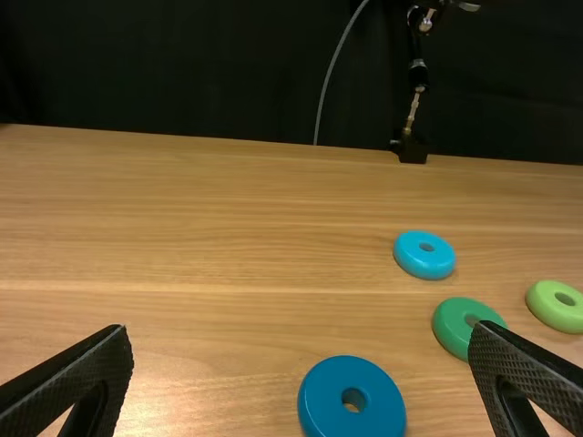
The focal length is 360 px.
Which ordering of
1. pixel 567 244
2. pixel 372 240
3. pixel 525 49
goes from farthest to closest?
pixel 525 49
pixel 567 244
pixel 372 240

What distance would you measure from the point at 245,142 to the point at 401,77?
31.6cm

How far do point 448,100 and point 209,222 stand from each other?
555mm

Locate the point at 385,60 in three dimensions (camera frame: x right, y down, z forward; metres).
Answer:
(0.163, -0.281, 0.636)

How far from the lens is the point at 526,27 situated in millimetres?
636

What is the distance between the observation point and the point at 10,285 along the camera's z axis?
0.282m

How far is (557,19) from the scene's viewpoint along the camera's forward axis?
0.632 m

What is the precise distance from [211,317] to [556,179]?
2.077 feet

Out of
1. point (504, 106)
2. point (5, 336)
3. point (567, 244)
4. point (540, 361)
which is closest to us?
point (540, 361)

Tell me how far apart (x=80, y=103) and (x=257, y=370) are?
0.608 m

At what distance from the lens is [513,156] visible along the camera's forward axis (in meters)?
0.768

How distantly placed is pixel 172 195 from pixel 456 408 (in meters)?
0.352

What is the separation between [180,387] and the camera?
22.8 cm

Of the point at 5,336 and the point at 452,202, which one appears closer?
the point at 5,336

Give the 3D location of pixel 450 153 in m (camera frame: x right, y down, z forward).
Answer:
(0.332, -0.135, 0.757)

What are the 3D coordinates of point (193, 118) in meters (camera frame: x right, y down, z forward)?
(-0.189, -0.184, 0.667)

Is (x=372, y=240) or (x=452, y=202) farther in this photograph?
(x=452, y=202)

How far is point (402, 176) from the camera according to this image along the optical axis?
0.547 metres

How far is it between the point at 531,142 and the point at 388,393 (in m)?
0.749

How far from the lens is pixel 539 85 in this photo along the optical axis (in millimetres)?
691

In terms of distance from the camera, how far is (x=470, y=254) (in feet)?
1.283

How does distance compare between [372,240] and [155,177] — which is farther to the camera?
[155,177]

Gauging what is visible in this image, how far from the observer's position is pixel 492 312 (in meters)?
0.289
